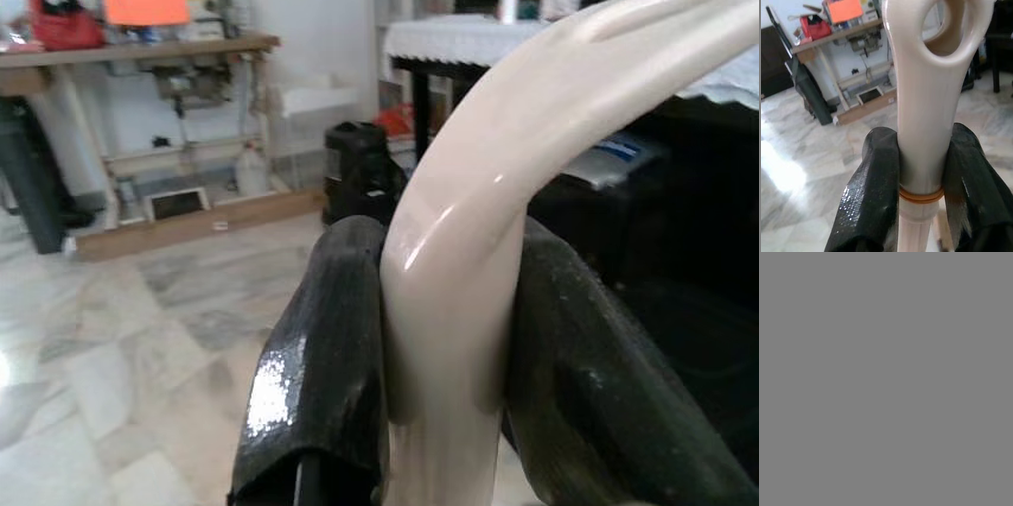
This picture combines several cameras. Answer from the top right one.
Q: Depth-wise, which is further back, the surface at <911, 82> or the surface at <929, 213>?
A: surface at <929, 213>
Q: Depth-wise, which is further back, the surface at <902, 56> or the surface at <796, 191>?
A: surface at <796, 191>
Q: Depth-wise, which is further back, the broom handle at pixel <927, 105> or the surface at <923, 230>?
A: surface at <923, 230>
Q: I want to know how far the surface at <921, 81> is from the camera. (in inches) Leave out the unit.
A: 2.5
Q: How far is the surface at <944, 107> from me, looking through this camera? (in inches) Leave out the unit.
A: 2.6
Q: how far apart the surface at <796, 191> and the broom handle at pixel <927, 105>
(in inches) Leave out the unit.
A: 57.6
Q: what is distance between the surface at <929, 213> and the surface at <921, 81>
(in inches) Leave out the unit.
A: 2.7
